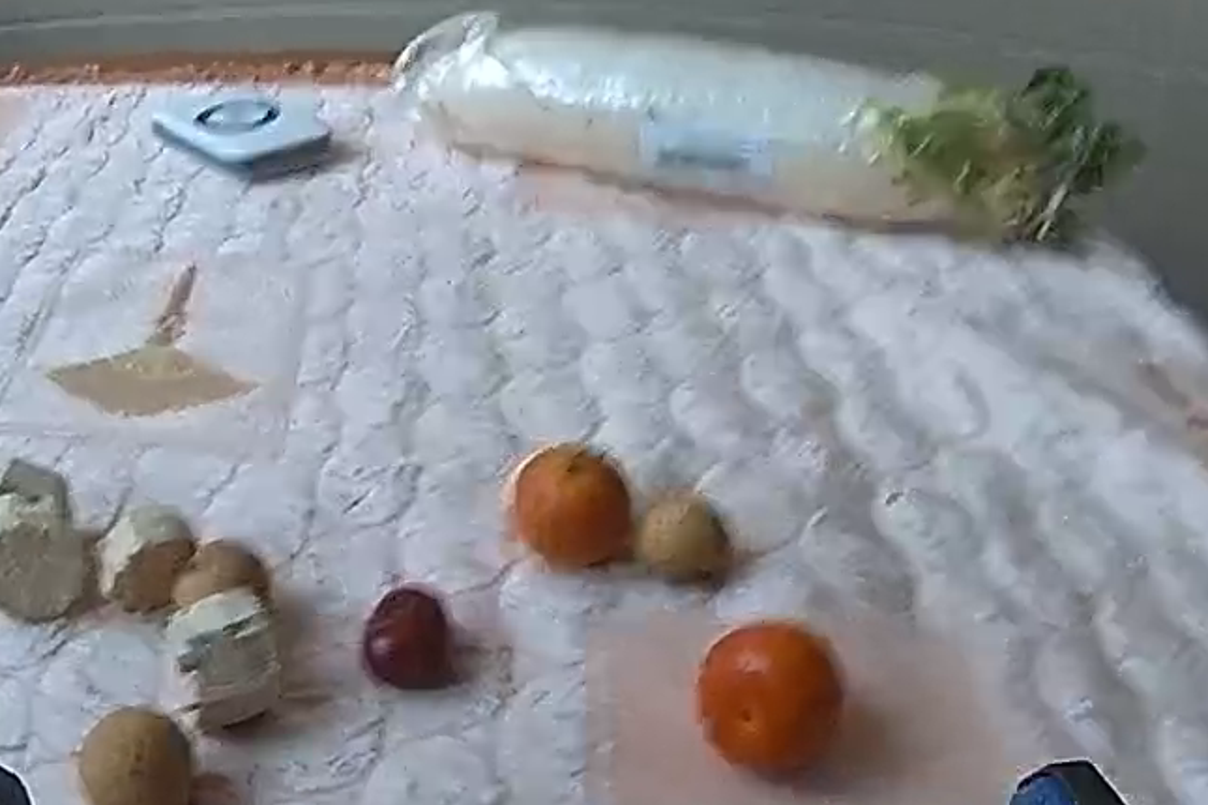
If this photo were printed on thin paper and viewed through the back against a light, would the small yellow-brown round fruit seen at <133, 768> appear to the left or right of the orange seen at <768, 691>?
Right

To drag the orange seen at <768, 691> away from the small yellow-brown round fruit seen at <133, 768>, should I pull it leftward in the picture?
No

